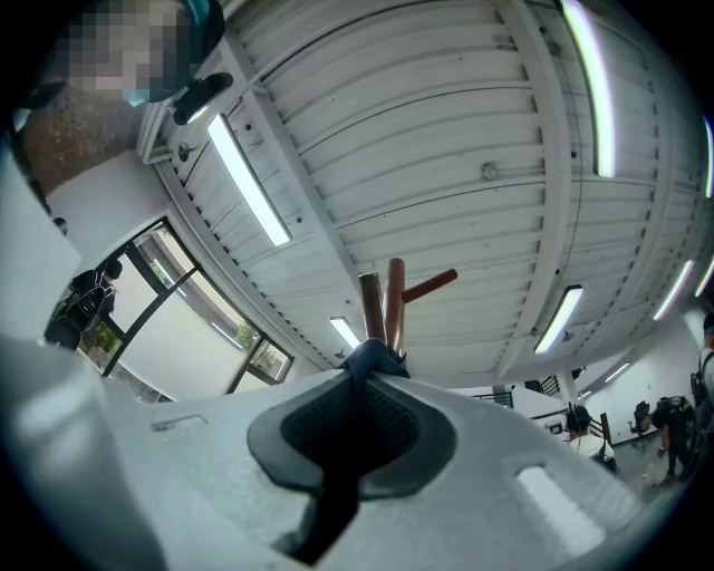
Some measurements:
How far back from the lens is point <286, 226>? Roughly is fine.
1.3m
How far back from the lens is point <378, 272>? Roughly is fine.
1.8m
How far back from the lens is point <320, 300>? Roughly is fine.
2.3m
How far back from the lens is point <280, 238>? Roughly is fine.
1.3m
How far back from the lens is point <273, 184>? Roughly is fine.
1.3m
